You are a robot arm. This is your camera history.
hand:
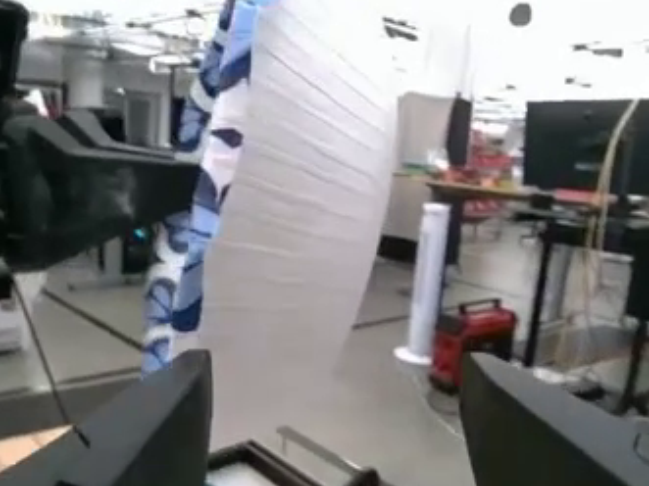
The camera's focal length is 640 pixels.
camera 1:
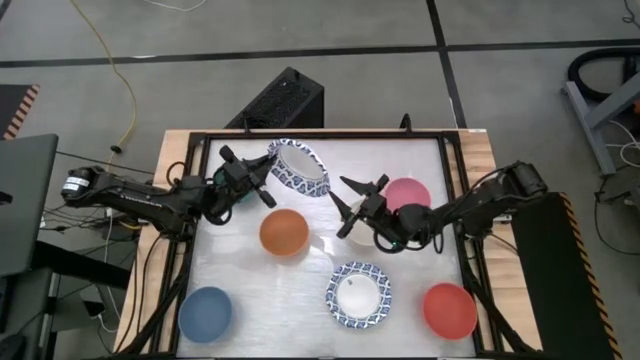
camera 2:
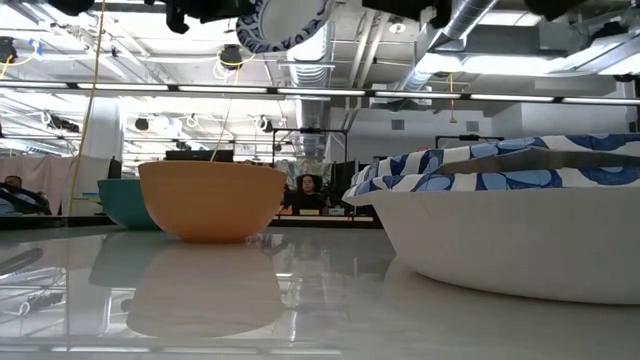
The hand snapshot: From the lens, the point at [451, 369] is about 3.4 m away.
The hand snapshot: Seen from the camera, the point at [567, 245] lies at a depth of 3.3 m.
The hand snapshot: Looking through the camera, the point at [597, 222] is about 3.1 m away.
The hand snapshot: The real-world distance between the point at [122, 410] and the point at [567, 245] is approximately 3.4 m.
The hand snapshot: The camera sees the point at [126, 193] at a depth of 0.2 m.
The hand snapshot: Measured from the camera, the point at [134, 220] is 0.2 m away.
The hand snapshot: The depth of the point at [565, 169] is 3.2 m.
